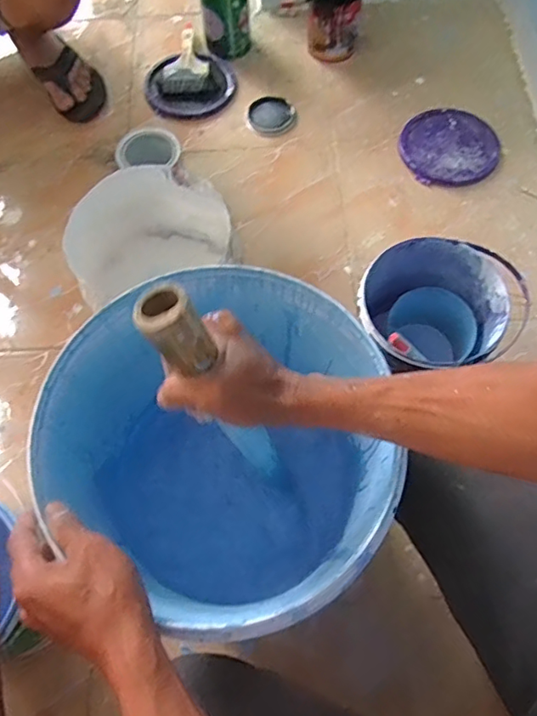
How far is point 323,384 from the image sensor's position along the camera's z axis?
0.391 metres

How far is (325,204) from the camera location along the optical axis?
38.14 inches

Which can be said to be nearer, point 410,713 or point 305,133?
point 410,713

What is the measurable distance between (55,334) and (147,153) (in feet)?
1.108

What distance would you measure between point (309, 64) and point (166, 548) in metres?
0.970

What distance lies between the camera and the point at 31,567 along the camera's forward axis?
14.77 inches

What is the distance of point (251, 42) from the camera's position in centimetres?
112.8

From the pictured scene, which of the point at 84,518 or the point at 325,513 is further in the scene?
the point at 325,513

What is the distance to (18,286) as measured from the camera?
91.5 centimetres

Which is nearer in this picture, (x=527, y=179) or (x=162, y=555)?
(x=162, y=555)

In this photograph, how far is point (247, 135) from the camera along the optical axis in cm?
103.3

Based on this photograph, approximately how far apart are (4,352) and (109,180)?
32.5cm

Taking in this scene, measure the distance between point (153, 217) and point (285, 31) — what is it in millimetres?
587

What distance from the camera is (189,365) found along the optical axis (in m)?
0.359

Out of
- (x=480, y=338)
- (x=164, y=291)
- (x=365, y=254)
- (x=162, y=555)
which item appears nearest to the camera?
(x=164, y=291)

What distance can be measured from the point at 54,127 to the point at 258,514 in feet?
2.834

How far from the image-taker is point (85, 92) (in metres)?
1.057

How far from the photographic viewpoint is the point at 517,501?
1.525 ft

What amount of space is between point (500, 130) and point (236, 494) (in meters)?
0.865

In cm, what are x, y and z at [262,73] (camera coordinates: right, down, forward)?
(-1.3, -58.6, 109.1)

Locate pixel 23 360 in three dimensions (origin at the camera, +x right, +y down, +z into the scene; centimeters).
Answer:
(-39.7, 0.3, 85.6)

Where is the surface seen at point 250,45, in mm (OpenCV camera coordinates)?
(-39, -666, 1129)

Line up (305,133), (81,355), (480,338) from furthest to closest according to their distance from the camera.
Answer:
(305,133) → (480,338) → (81,355)
